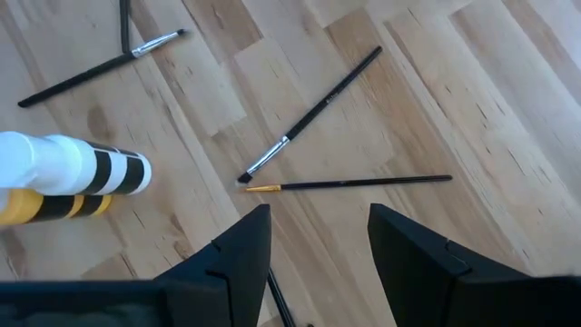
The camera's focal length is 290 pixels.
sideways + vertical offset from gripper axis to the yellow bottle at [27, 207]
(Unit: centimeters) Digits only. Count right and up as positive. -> [-16.2, -2.4]
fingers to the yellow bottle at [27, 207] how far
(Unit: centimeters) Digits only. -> 17.1
